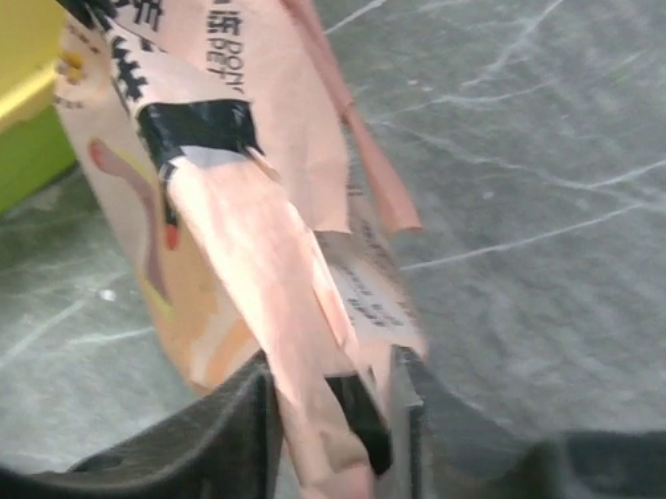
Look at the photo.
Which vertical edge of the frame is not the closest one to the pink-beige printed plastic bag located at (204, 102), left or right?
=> right
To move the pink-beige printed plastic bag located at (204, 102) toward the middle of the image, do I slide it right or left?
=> right
